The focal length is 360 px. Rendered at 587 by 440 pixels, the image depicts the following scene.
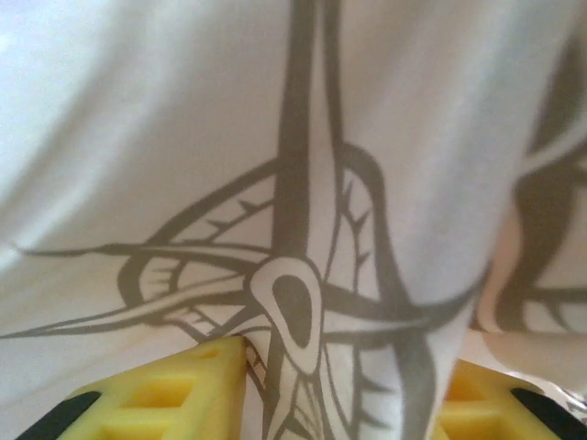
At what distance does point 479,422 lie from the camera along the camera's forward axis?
5.8cm

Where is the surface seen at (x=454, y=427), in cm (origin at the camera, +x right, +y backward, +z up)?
(2.6, -5.8, -3.4)

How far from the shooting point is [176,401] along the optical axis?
71 mm

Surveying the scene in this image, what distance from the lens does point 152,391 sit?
0.071 m

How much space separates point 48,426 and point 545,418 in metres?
0.077

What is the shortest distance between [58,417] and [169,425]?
0.018 m

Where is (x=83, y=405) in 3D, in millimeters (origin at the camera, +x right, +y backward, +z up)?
(-36, -60, -31)

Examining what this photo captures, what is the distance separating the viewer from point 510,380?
0.066m

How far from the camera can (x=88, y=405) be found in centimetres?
6.0

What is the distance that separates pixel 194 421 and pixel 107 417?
0.014 metres

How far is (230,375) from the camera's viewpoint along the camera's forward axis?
0.249ft

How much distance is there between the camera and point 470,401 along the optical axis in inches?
2.36

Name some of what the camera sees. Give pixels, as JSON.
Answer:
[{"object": "printed cloth", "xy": [303, 229]}]

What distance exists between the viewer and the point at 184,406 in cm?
6.0
